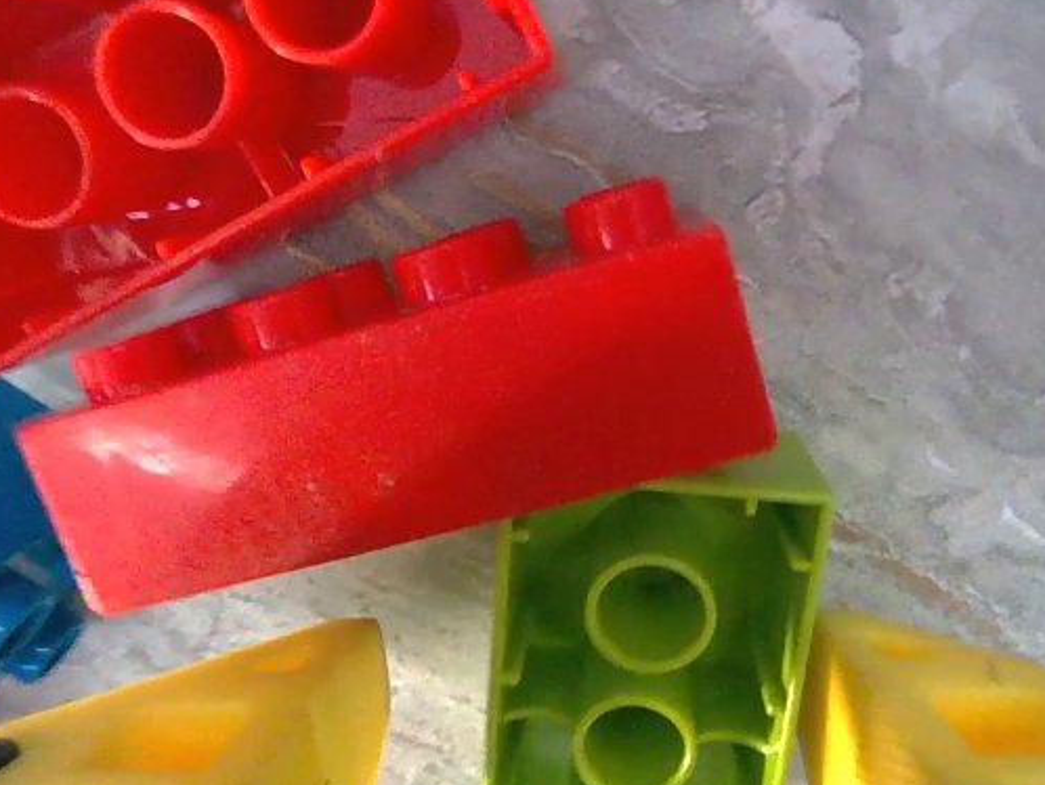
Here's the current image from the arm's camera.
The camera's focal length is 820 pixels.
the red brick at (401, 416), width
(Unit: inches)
Approx. 1.0 in

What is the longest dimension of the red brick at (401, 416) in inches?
Approx. 2.5 in

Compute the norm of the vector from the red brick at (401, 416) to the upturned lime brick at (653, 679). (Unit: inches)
Approx. 1.6 in

